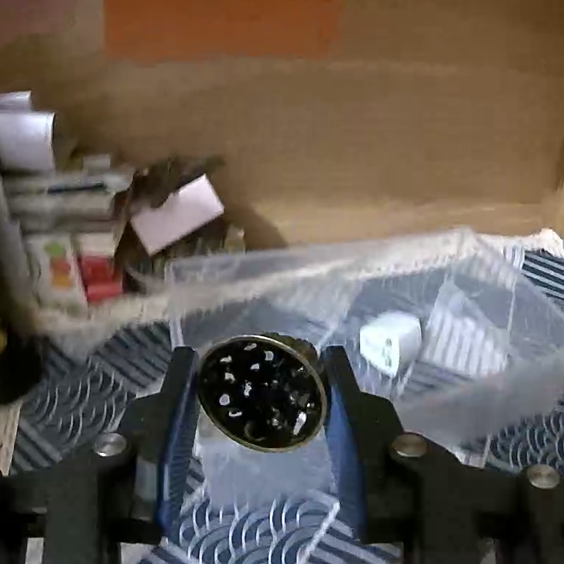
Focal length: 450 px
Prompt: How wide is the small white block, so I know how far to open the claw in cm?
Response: 4.8cm

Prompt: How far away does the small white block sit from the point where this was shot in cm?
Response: 29.7cm

